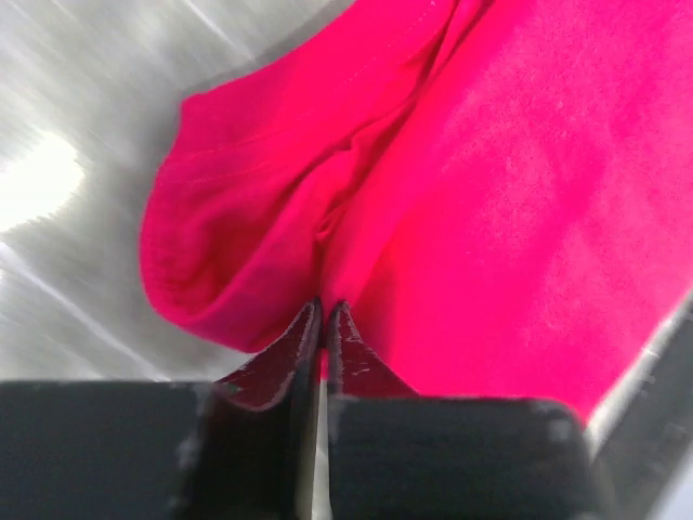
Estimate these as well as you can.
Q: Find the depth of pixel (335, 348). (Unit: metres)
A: 0.102 metres from the camera.
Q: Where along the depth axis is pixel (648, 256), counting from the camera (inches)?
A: Around 9.0 inches.
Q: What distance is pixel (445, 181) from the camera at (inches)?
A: It's 6.5 inches away.
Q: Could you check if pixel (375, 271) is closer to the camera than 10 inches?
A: yes
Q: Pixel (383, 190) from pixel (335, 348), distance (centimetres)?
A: About 6.9 centimetres apart.
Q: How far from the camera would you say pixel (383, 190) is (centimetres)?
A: About 15.1 centimetres from the camera.
